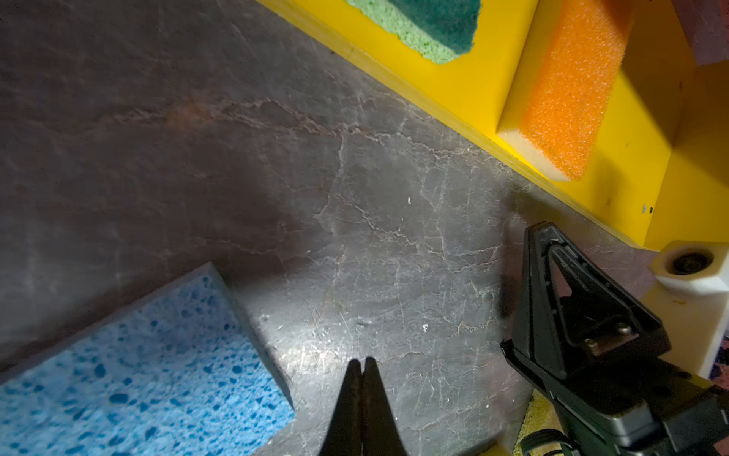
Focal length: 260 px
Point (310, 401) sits 14 centimeters from the camera.
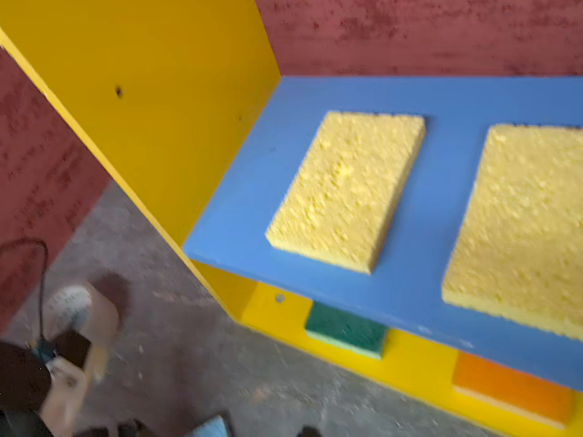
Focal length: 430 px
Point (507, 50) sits 47 centimeters from the camera.
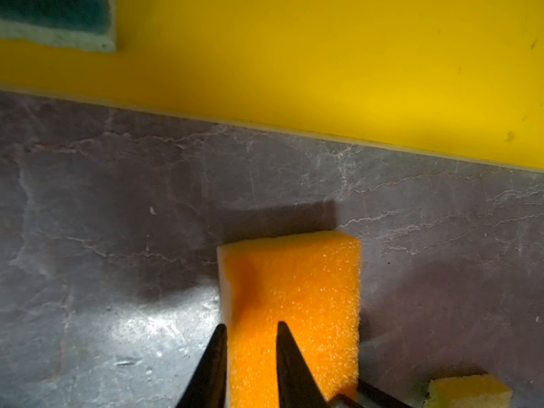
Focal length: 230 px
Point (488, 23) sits 14 centimeters from the camera.
